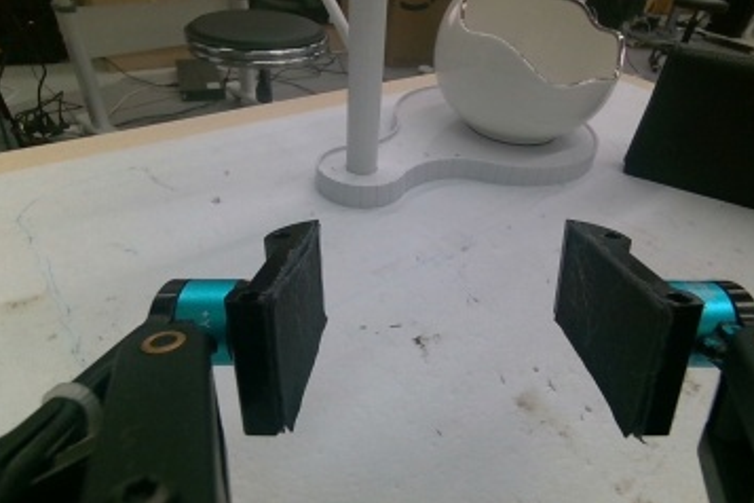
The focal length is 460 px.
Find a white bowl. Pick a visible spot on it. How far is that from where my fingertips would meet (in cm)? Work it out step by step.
Where the fingertips would meet: at (440, 281), depth ~ 11.4 cm
White bowl: at (552, 85), depth ~ 29.3 cm
Ahead = object depth - fingertip depth = 29.3 - 11.4 = 17.9 cm
Right of the fingertips ~ 8.7 cm
Down from the fingertips ~ -11.4 cm
Straight-line distance = sqrt(ahead**2 + right**2 + down**2) = sqrt(17.9**2 + 8.7**2 + (-11.4)**2) = 22.9 cm
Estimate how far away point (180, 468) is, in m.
0.05
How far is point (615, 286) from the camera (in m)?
0.09
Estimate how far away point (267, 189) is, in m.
0.29
